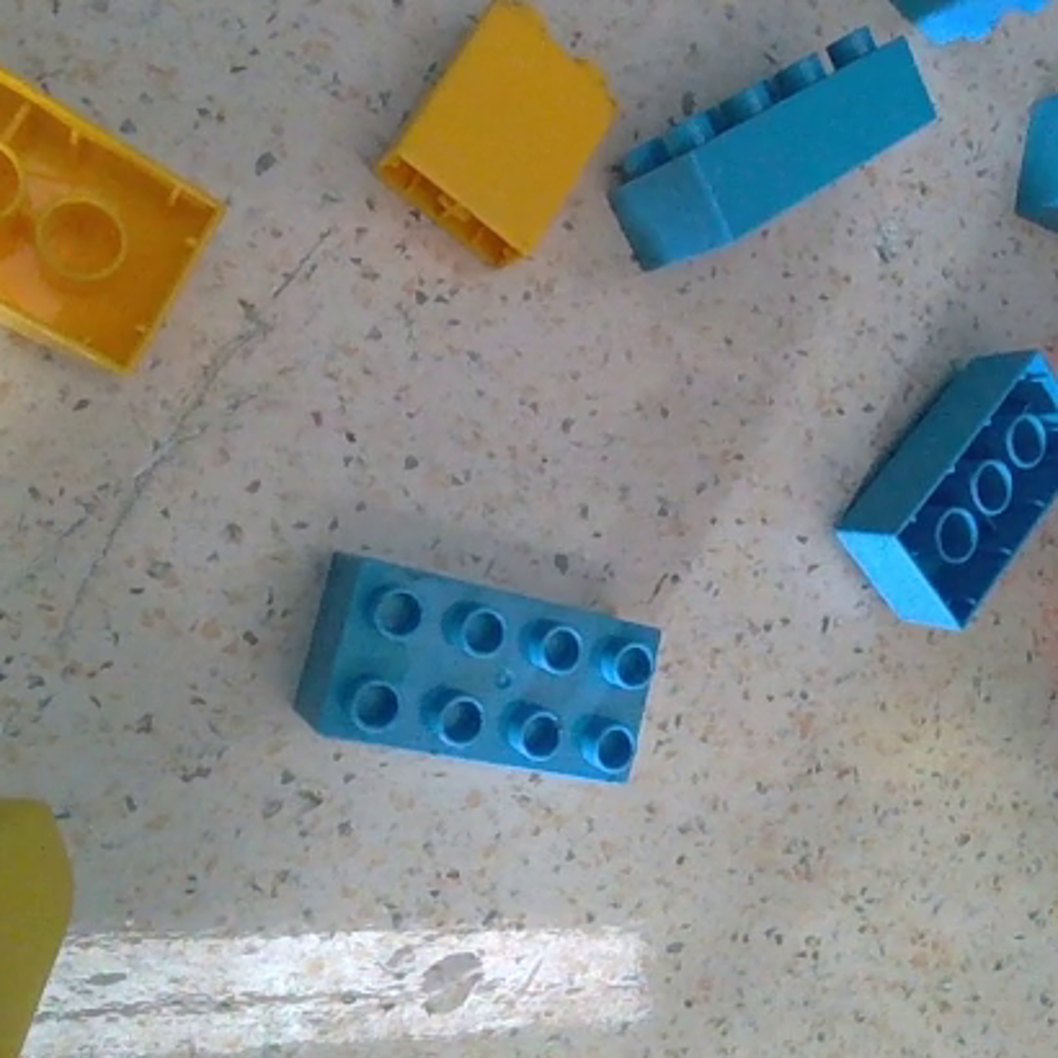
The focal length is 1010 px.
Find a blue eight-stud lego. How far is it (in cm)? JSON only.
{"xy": [478, 664], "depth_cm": 18.4}
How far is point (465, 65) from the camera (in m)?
0.18
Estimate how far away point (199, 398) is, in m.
0.18
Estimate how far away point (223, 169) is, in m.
0.18
